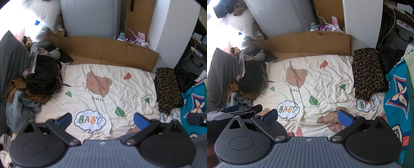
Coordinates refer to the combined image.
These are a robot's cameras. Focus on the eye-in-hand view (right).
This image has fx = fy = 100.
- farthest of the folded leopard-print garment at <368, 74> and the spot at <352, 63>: spot at <352, 63>
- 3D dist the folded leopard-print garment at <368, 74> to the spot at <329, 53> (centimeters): 33.5
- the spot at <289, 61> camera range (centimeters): 74.4
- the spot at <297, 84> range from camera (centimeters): 62.8
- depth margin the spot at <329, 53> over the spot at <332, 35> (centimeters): 15.4
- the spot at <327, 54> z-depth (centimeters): 66.5
